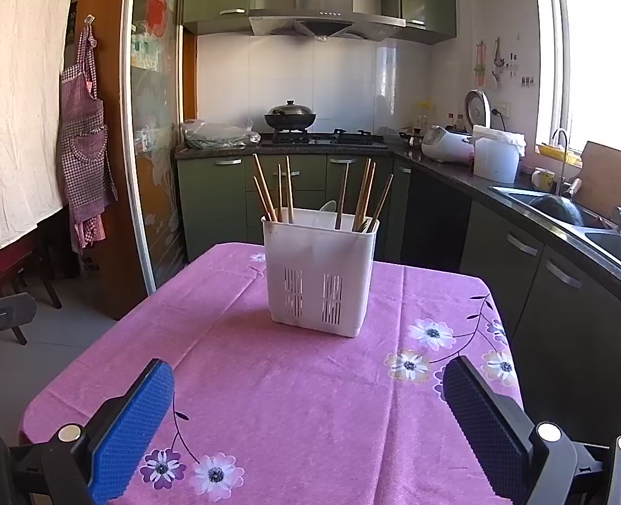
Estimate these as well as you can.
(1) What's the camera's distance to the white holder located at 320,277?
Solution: Maybe 42.2 cm.
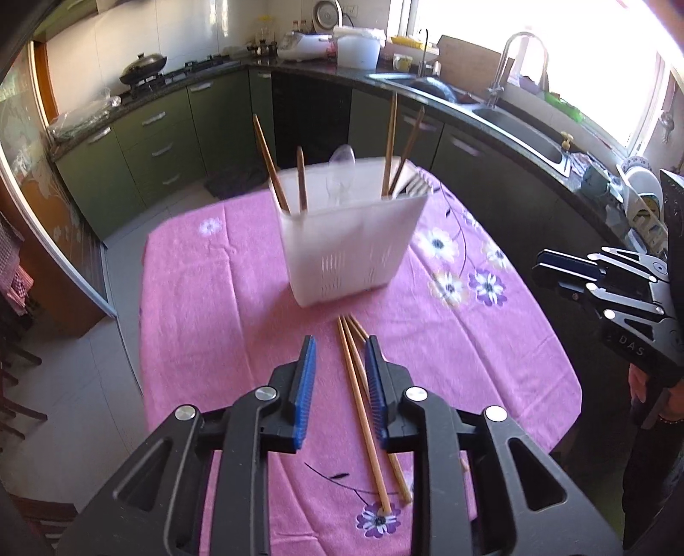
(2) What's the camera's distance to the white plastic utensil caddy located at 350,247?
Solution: Maybe 25.1 cm.
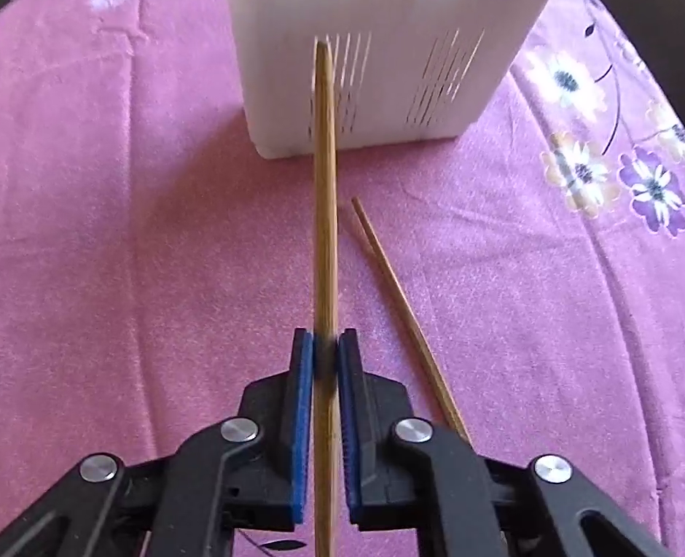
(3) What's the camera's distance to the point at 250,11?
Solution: Maybe 13.7 cm.
